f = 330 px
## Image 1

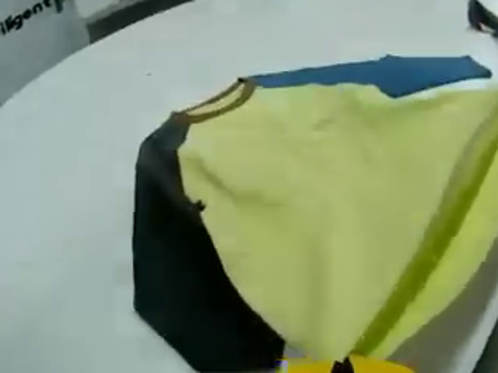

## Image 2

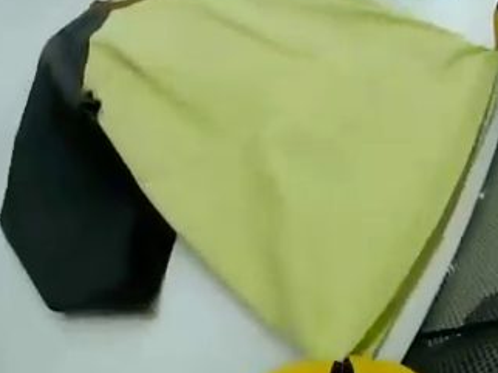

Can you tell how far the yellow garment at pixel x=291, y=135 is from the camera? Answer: 20.6 centimetres
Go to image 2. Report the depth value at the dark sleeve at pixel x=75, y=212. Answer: 17.4 centimetres
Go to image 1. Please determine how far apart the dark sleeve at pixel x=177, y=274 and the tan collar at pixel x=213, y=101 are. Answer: 28.0 centimetres
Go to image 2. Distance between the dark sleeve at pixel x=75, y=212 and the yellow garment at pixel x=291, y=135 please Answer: 14.2 centimetres
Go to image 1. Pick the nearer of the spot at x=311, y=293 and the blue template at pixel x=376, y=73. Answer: the spot at x=311, y=293
